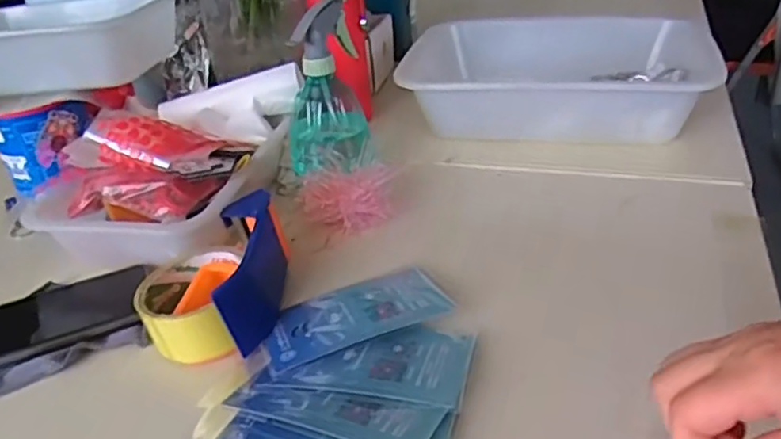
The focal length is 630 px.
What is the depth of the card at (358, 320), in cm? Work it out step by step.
Endpoints: (265, 348), (438, 286)
Physical span: about 13.8 cm
Apparent span = sqrt((438 - 265)^2 + (348 - 286)^2) = 184 px
Depth = focal length * physical span / apparent span = 630 * 13.8 / 184 = 47.2 cm
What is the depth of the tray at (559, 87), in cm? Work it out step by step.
Endpoints: (393, 79), (726, 79)
Physical span: about 38.7 cm
Apparent span = 726 - 393 = 333 px
Depth = focal length * physical span / apparent span = 630 * 38.7 / 333 = 73.2 cm
